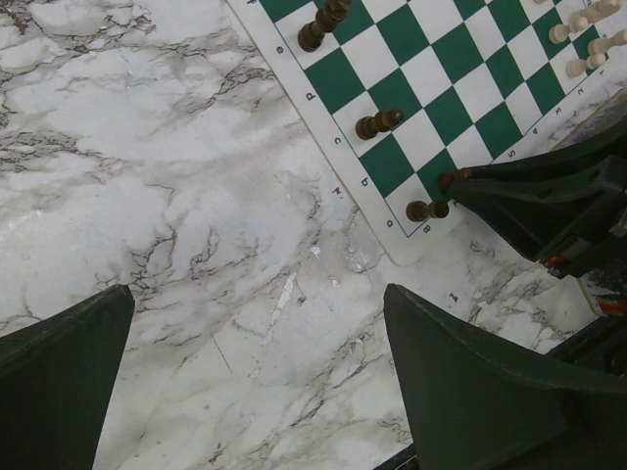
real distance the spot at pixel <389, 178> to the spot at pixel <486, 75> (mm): 134
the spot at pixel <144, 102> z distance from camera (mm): 258
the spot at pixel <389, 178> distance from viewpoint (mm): 333
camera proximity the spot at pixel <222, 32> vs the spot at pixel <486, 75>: spot at pixel <222, 32>
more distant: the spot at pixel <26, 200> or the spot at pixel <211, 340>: spot at pixel <211, 340>
